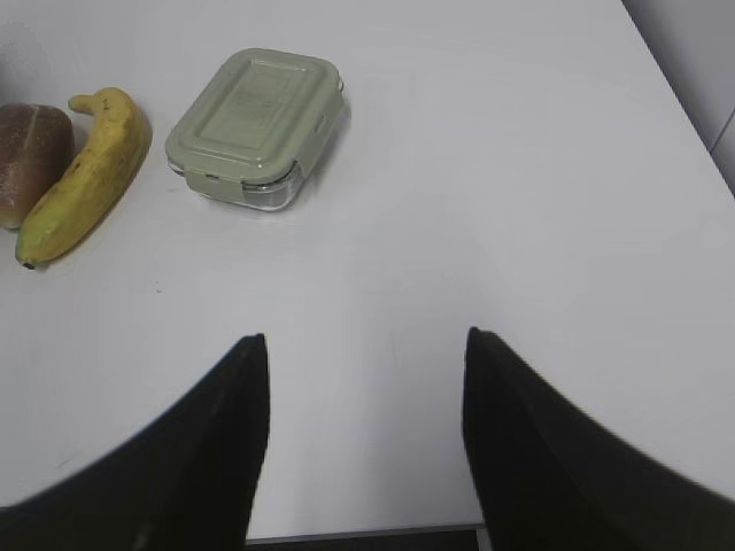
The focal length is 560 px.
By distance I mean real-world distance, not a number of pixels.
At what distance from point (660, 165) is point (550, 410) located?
0.428 m

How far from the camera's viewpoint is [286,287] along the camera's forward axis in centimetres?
40.5

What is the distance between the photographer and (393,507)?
31.7 centimetres

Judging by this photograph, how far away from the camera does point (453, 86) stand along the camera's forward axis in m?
0.521

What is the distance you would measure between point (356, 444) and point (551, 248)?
7.78 inches

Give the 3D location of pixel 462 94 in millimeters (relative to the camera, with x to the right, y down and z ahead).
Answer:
(84, -145, 514)

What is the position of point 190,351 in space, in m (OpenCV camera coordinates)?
(-0.121, 0.065, 0.379)

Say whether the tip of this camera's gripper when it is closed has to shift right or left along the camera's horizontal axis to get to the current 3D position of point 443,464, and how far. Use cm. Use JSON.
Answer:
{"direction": "right", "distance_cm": 4.4}

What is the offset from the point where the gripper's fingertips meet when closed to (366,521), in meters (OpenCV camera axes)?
(-0.001, 0.122, 0.192)

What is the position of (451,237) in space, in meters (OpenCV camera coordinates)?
(0.061, -0.013, 0.423)

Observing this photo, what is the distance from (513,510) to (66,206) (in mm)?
416

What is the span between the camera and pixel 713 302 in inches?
14.90

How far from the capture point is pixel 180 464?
2.88 inches

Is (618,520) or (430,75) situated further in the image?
(430,75)

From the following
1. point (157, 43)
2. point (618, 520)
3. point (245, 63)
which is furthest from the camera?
point (157, 43)

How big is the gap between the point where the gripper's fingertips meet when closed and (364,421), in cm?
23.8

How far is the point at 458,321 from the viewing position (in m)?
0.381

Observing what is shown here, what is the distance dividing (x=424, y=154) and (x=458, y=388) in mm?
207

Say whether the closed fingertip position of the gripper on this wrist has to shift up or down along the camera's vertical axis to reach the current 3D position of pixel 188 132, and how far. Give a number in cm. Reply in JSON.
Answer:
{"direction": "up", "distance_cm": 11.5}

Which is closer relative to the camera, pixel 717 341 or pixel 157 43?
pixel 717 341

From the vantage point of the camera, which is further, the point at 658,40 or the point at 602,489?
the point at 658,40

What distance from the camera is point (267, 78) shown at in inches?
17.57

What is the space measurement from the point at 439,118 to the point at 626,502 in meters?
0.460

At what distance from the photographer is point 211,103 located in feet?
1.419

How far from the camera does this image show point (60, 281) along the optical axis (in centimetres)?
41.9

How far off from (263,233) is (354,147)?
113 mm

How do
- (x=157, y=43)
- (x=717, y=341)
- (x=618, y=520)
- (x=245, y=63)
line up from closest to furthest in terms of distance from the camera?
(x=618, y=520) → (x=717, y=341) → (x=245, y=63) → (x=157, y=43)
